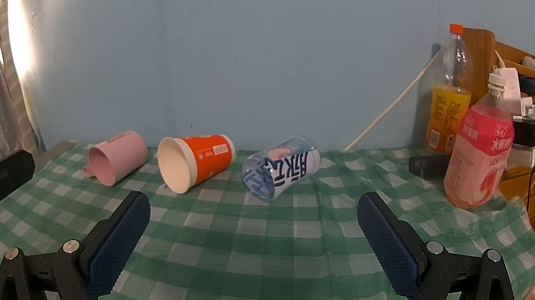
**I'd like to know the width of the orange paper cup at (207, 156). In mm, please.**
71 millimeters

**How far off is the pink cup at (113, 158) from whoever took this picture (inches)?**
13.9 inches

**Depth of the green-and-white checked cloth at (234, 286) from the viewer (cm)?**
20.7 centimeters

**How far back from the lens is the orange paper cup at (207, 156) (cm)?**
36.7 centimeters

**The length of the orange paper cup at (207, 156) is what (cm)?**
12.1 centimeters

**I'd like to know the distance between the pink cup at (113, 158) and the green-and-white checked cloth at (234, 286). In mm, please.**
276 millimeters

